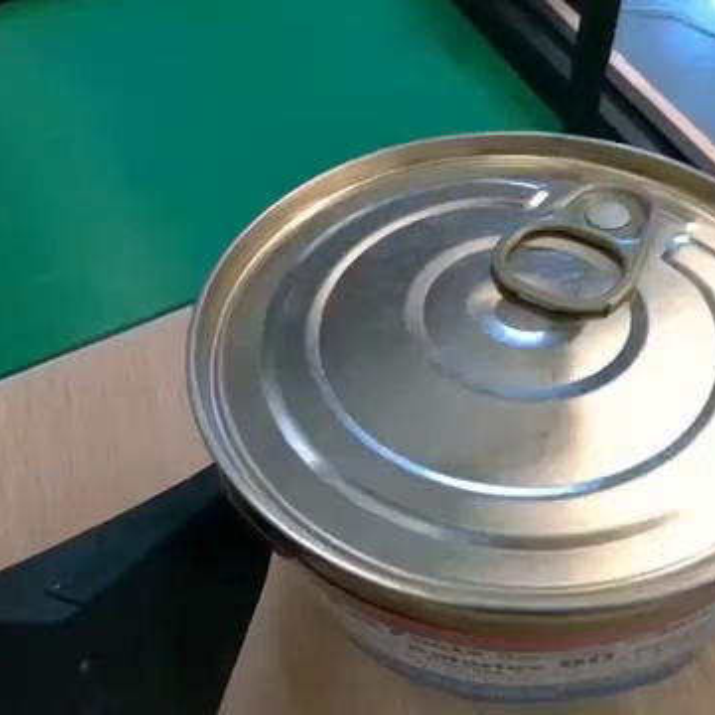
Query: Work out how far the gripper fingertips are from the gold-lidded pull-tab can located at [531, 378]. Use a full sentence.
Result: The gap from the gripper tips to the gold-lidded pull-tab can located at [531, 378] is around 31 millimetres.
